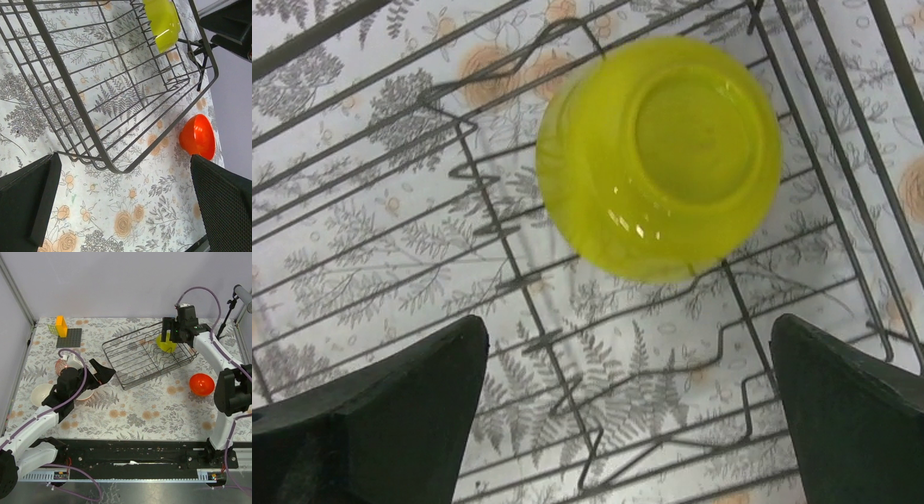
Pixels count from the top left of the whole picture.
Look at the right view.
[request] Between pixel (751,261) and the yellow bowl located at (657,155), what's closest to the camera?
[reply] the yellow bowl located at (657,155)
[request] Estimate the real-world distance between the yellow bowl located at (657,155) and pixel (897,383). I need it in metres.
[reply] 0.126 metres
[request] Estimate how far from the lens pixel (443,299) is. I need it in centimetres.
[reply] 33.4 centimetres
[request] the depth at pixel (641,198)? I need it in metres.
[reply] 0.195 metres
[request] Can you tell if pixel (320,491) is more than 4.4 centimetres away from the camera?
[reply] yes
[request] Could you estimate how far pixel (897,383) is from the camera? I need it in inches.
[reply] 3.4 inches
